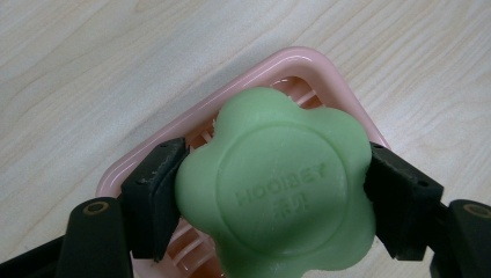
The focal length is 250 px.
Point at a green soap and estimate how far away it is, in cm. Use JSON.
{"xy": [270, 194], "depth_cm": 7.2}
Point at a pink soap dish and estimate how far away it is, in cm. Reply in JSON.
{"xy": [297, 72], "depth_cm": 12.4}
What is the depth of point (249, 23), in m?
0.143
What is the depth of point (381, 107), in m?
0.150
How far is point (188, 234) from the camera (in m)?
0.125
